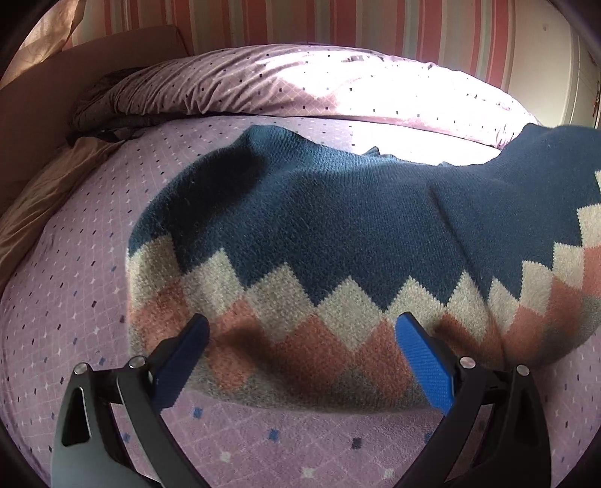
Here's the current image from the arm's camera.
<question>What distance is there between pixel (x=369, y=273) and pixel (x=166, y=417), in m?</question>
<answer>Approx. 0.184 m</answer>
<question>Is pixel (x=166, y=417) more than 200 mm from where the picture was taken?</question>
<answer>No</answer>
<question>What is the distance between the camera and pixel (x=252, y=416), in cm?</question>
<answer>Approx. 12.0 cm</answer>
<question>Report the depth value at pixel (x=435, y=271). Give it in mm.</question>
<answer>Approx. 157 mm</answer>
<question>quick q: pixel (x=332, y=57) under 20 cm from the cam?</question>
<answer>No</answer>
